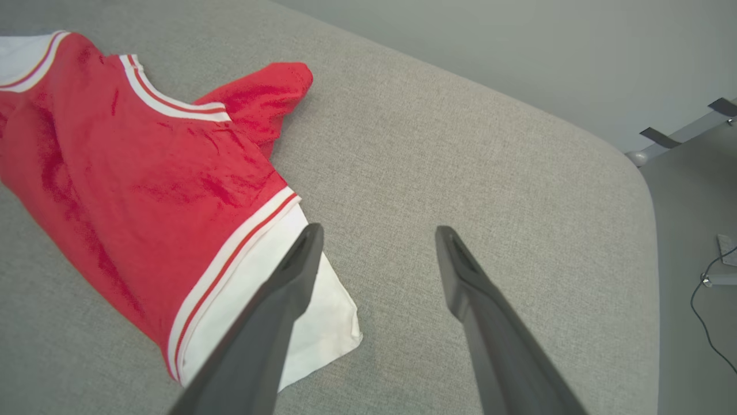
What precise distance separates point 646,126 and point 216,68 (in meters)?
0.65

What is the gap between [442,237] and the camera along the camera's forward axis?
0.10 meters

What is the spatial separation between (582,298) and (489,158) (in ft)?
0.53

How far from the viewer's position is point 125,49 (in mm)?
279

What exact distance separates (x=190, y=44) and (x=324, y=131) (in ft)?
0.58

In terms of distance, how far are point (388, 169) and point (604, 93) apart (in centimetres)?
42.4

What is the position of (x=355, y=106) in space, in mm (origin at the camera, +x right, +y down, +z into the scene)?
(-12, -103, 295)

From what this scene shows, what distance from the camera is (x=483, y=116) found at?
1.059 feet

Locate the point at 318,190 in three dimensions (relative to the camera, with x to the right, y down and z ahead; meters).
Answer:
(-0.043, -0.014, 0.253)

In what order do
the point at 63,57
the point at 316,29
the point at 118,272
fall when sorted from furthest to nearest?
the point at 316,29
the point at 63,57
the point at 118,272

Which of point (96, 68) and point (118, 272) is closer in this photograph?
point (118, 272)

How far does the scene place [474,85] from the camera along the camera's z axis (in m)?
0.35

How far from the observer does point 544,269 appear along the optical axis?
0.26 meters

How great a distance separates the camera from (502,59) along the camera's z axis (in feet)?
1.53

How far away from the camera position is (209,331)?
0.607 ft

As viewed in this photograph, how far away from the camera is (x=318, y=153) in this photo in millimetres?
266

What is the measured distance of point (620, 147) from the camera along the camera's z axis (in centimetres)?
50.9

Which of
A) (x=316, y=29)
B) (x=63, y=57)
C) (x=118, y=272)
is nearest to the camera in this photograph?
(x=118, y=272)

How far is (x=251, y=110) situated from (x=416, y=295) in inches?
8.13

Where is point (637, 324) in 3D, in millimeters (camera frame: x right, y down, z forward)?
(266, 117, 265)

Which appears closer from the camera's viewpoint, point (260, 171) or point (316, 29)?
point (260, 171)

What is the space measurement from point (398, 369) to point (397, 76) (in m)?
0.30
